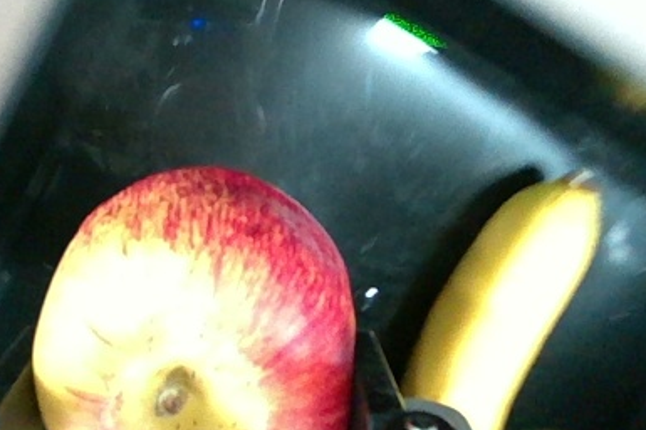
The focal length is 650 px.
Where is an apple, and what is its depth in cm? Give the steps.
Pixel: (197, 326)
Edge pixels: (36, 334), (351, 356)
Span in the image = √((351 − 36)² + (356 − 334)²) = 316 px
True span ≈ 6.4 cm
Depth = focal length × true span ÷ span in the image = 650 × 6.4 ÷ 316 = 13.2 cm
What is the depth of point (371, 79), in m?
0.268
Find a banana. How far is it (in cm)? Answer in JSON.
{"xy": [499, 306], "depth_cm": 24.9}
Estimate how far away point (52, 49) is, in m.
0.179
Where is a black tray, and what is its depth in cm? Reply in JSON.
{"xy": [245, 20], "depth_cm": 26.0}
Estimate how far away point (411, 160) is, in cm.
27.5
